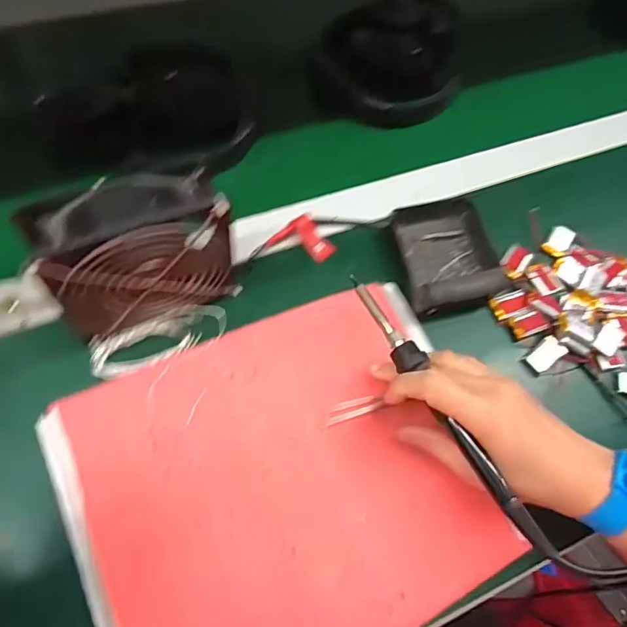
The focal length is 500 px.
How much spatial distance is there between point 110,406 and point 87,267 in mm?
107

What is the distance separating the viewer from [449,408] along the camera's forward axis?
1.009 feet

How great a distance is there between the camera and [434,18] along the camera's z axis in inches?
21.91

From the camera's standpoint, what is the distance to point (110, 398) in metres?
0.348

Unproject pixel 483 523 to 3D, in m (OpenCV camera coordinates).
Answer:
(0.113, 0.139, 0.329)

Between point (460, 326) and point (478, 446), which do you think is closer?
point (478, 446)

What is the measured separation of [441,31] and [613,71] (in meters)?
0.277

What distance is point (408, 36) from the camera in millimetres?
536

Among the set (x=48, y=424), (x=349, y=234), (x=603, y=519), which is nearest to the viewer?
(x=603, y=519)

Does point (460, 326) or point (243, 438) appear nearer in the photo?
point (243, 438)

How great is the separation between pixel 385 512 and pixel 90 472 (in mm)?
197

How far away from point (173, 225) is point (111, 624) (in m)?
0.244

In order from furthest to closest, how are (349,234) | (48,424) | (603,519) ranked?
1. (349,234)
2. (48,424)
3. (603,519)

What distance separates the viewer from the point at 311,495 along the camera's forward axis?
0.337 m

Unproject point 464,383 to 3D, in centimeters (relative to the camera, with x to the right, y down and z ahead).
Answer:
(9.5, 4.4, 31.3)

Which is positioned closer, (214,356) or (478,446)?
(478,446)

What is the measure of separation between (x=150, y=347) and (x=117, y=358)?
2.5 centimetres

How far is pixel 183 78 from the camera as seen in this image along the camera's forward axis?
0.477 metres

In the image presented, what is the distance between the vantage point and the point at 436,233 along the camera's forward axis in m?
0.447

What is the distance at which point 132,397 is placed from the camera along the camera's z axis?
35.0 cm

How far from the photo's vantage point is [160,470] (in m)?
0.329

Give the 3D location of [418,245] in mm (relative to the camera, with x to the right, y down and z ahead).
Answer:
(94, -61, 444)

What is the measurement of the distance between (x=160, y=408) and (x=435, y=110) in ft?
1.311
